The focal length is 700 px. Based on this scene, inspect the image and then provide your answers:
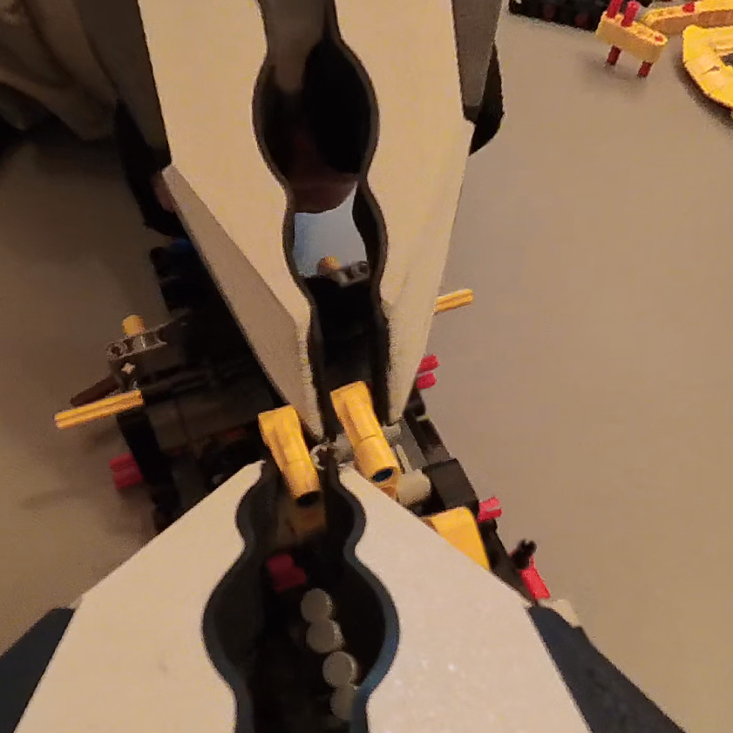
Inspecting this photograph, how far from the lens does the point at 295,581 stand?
146 mm

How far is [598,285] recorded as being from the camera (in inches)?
11.12

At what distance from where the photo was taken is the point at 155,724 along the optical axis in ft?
0.226

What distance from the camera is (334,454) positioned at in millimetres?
152

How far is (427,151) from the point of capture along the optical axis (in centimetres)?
16.5

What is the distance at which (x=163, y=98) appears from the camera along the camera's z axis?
0.528 ft

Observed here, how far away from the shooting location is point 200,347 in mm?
190
